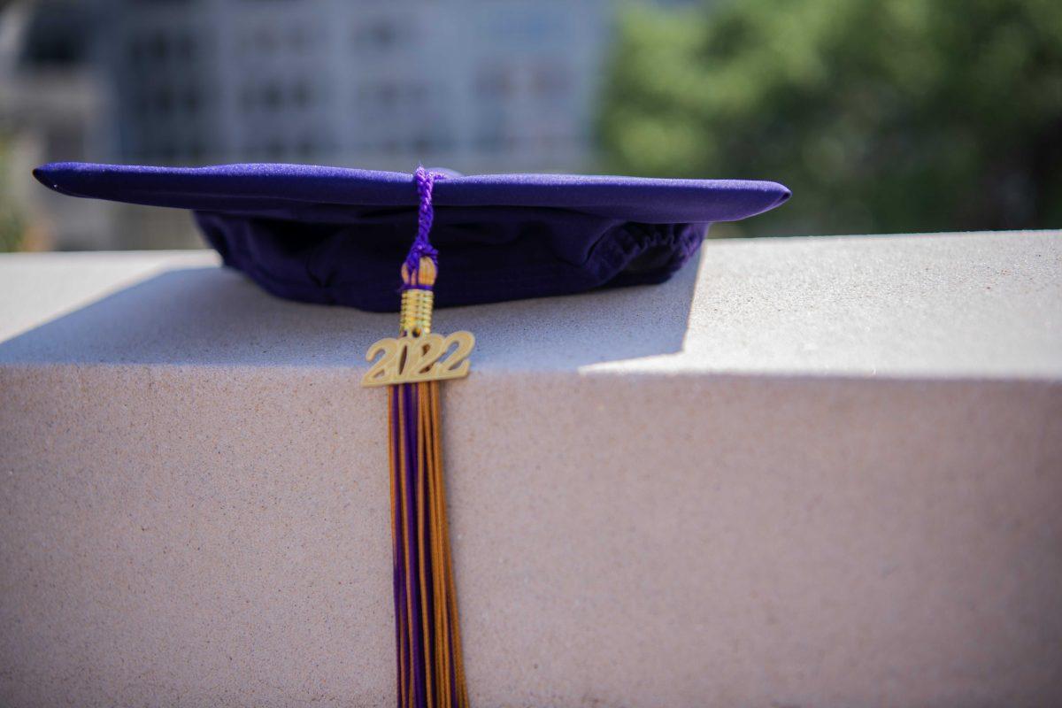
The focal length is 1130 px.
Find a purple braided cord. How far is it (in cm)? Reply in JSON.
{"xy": [423, 221], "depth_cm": 38.6}
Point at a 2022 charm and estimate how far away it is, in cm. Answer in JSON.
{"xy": [419, 358], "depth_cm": 37.0}
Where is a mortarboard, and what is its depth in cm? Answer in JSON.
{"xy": [469, 227], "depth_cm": 41.8}
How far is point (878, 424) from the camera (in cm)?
35.0
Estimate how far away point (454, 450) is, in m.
0.38
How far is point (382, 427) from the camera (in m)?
0.38
